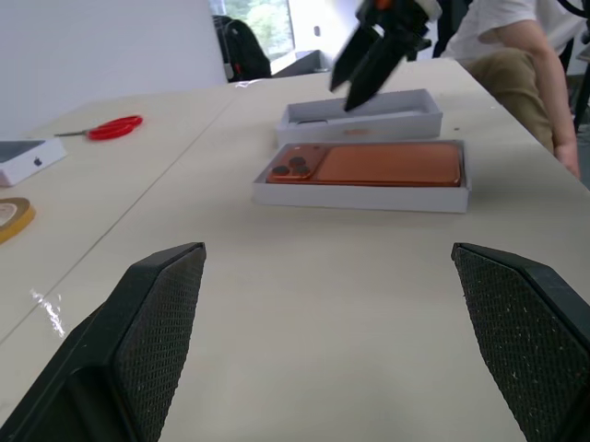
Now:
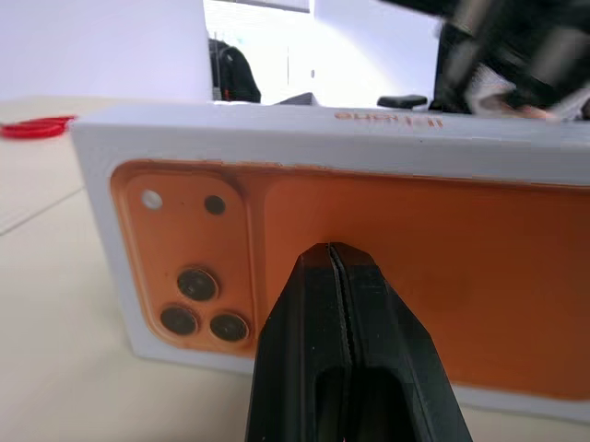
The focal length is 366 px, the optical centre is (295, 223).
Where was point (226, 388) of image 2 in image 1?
[306, 245]
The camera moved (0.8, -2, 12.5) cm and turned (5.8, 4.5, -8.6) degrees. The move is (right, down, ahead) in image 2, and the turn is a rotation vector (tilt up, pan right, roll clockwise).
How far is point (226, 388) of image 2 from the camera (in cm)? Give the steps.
In image 1: (306, 245)
Lens distortion: small
Without the rotation = (306, 245) rotated by (-5.8, -4.5, 8.6) degrees = (271, 282)
Shift in y = 282 - 388 = -106 px
Pixels from centre = 282 - 223 = 59 px
Depth = (focal length * move down - pixels from centre * move ahead) / shift = (366 * (-2) - 59 * 12.5) / (-106) = (-732 - 737.5) / (-106) = -1469.5 / (-106) = 13.9 cm
